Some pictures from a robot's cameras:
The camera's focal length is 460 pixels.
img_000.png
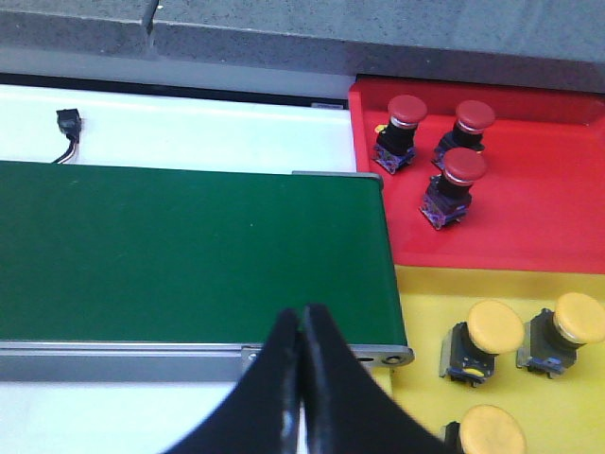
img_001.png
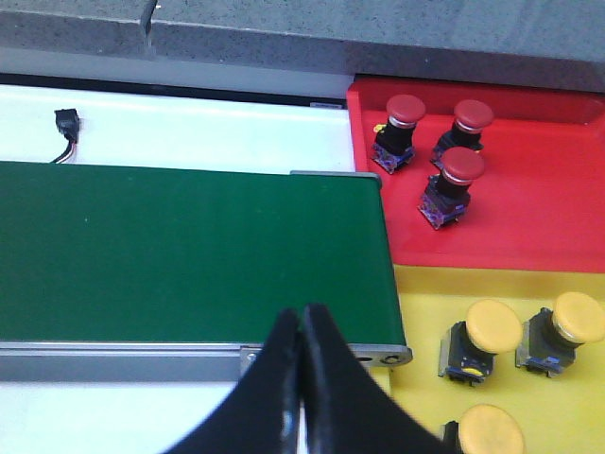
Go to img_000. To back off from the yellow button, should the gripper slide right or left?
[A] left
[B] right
A
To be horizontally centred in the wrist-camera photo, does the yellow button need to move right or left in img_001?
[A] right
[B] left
B
